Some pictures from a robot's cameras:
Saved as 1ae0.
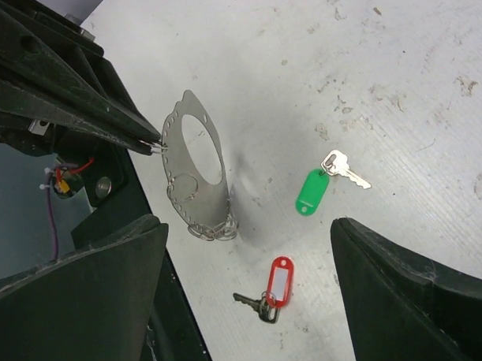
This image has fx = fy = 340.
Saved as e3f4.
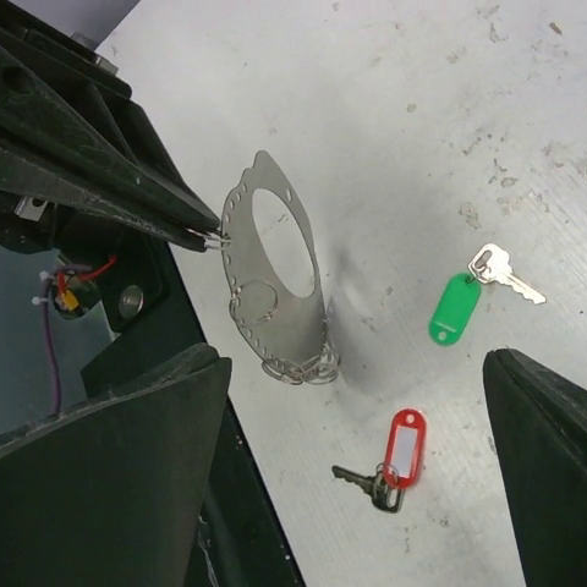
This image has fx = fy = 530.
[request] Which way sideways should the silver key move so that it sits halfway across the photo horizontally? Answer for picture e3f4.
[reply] left
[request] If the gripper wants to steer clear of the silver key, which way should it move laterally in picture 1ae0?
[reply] left
